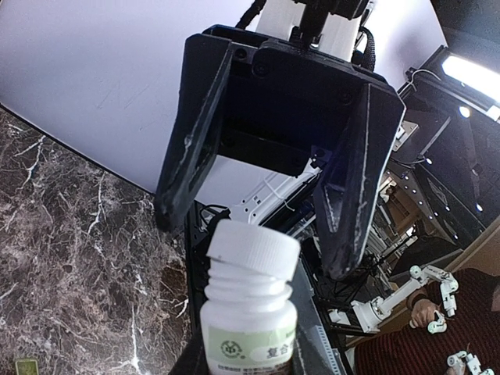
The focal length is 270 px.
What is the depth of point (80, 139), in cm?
59.2
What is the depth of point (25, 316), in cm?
24.5
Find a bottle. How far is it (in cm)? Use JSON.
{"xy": [248, 316], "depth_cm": 6.4}
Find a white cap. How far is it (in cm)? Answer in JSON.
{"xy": [259, 249], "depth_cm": 6.7}
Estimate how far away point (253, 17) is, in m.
0.137
